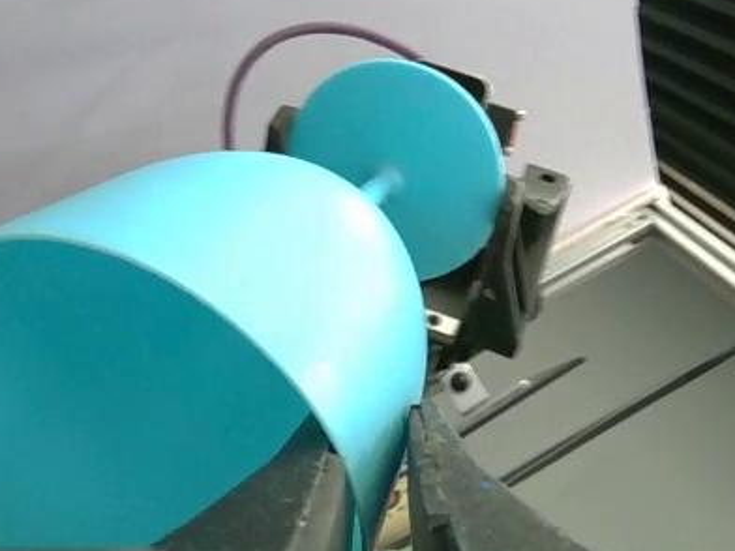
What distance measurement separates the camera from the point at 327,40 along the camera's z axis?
0.669 metres

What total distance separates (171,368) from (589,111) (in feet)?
2.263

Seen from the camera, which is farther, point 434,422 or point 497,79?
point 497,79

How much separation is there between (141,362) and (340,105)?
0.128 metres

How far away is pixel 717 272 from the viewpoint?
2.571 ft

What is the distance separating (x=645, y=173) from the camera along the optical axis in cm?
85.3

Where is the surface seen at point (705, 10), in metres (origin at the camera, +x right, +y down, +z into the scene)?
(1.143, -0.894, 2.728)

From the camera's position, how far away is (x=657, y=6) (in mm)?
2931

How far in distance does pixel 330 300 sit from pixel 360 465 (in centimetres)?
2.5

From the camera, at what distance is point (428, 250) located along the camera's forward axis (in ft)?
0.892

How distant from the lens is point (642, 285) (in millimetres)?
3336

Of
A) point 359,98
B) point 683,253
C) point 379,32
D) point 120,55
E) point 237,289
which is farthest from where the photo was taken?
point 683,253

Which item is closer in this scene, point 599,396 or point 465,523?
point 465,523

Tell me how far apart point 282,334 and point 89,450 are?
0.068m

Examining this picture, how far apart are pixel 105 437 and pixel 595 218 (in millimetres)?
766

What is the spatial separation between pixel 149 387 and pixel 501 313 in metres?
0.161

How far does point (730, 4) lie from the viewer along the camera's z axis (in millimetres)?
2564

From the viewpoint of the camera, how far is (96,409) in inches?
6.37

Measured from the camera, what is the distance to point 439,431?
119 mm

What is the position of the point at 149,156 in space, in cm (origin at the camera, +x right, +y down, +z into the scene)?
(-18.0, -9.8, 68.0)

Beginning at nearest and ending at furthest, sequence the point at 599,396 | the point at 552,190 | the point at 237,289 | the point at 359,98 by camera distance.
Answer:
the point at 237,289 → the point at 359,98 → the point at 552,190 → the point at 599,396

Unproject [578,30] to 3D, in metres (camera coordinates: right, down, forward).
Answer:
(0.190, -0.219, 0.732)

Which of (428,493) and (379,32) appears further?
(379,32)
